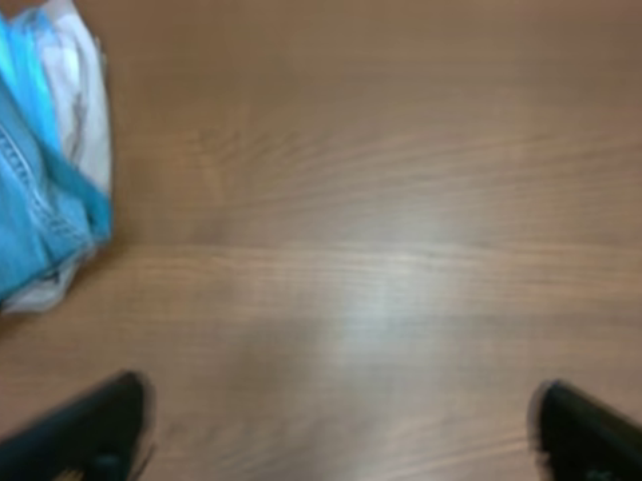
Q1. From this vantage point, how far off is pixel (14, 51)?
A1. Close to 39 centimeters.

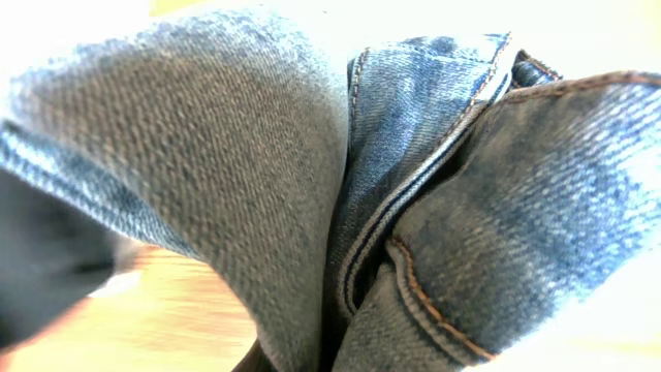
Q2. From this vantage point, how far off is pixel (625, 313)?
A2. Close to 29 centimeters.

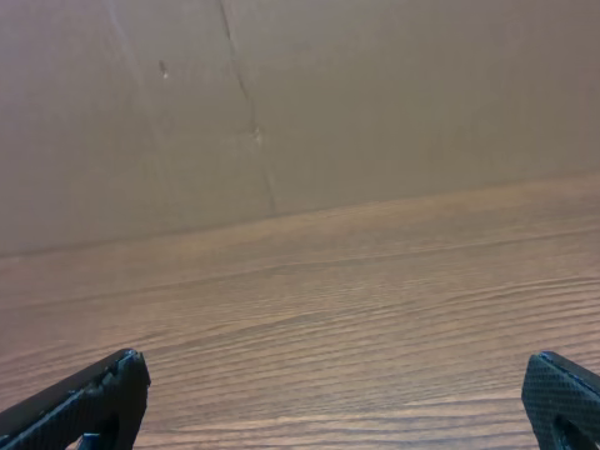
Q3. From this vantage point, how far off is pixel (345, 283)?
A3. Close to 45 centimeters.

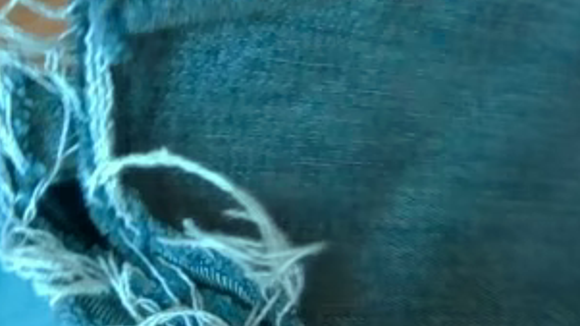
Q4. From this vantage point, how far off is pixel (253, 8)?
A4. Close to 19 centimeters.

